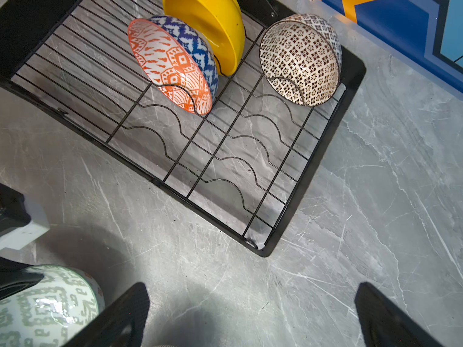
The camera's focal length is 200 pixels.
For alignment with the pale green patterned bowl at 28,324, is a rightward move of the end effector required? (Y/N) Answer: N
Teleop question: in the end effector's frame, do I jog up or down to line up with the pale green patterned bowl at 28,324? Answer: down
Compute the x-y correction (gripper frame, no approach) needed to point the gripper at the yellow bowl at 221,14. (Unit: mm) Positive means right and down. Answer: [-34, -135]
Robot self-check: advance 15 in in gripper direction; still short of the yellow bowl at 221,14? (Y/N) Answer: N
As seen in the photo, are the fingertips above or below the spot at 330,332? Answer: above
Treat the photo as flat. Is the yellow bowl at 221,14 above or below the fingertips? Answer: above
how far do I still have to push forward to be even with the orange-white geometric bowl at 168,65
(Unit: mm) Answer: 265
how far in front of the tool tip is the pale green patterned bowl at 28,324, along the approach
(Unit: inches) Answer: 3.3
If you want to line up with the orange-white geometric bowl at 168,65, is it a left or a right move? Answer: left
